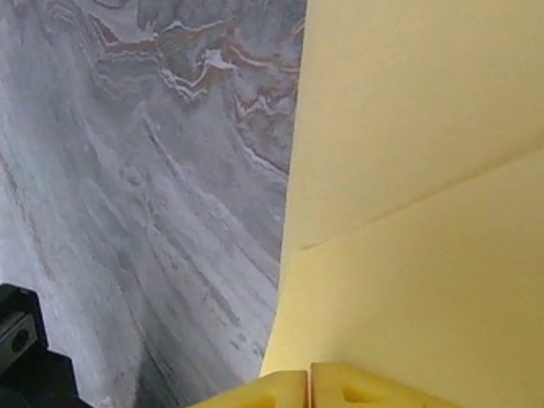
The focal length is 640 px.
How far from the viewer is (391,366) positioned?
8.5 cm

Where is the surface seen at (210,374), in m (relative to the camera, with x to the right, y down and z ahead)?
(-0.013, 0.037, 0.144)

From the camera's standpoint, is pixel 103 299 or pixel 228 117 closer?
pixel 228 117

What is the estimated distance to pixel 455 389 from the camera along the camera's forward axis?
7.7 cm

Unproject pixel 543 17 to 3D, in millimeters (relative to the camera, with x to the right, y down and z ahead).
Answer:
(27, -18, 60)

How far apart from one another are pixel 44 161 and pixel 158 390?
0.104 m

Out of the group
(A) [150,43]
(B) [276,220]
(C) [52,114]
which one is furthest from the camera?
(C) [52,114]

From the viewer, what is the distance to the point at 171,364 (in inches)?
6.35

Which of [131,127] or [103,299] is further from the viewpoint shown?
[103,299]

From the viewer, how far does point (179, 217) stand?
145 mm

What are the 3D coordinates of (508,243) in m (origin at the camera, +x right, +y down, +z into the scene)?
(0.025, 0.004, 0.067)

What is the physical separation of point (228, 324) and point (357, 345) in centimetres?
4.8

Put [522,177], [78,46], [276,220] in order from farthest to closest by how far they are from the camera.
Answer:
[78,46], [276,220], [522,177]

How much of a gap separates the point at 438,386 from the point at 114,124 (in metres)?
0.119

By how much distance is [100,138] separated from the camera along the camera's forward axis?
18.1cm

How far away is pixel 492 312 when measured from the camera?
71 mm

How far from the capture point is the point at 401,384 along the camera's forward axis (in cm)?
8.4

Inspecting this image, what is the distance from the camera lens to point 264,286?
0.391 feet

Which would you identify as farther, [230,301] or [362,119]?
[230,301]

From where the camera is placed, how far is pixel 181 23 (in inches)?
5.15
